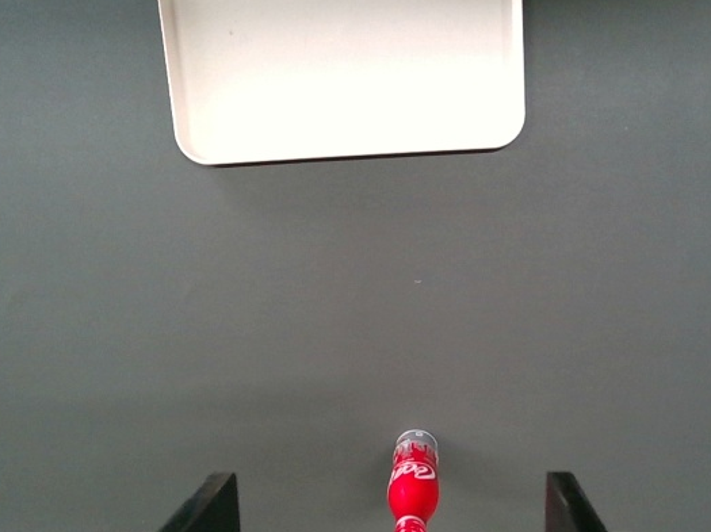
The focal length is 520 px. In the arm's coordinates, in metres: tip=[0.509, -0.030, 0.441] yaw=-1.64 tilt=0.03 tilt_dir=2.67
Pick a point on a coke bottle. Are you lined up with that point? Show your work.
Coke bottle: at (413, 494)
Spot straight below the gripper: (417, 288)
Offset right in the picture ≈ -0.004 m
Offset up in the picture ≈ -0.187 m
Picture right, in the arm's axes = (cos(yaw), sin(yaw)) = (cos(-1.64), sin(-1.64)) = (-0.069, -0.998)
Picture up, in the arm's axes = (-sin(yaw), cos(yaw)) = (0.998, -0.069)
Move = offset right × picture right + offset up × picture up = -0.004 × (-0.069, -0.998) + (-0.187) × (0.998, -0.069) = (-0.186, 0.017) m
New position = tip + move = (0.509, -0.030) + (-0.186, 0.017) = (0.323, -0.013) m
Length of the move = √((-0.186)² + 0.017²) = 0.187 m
Lined up (within 0.02 m)? 0.187 ≥ 0.02, so no
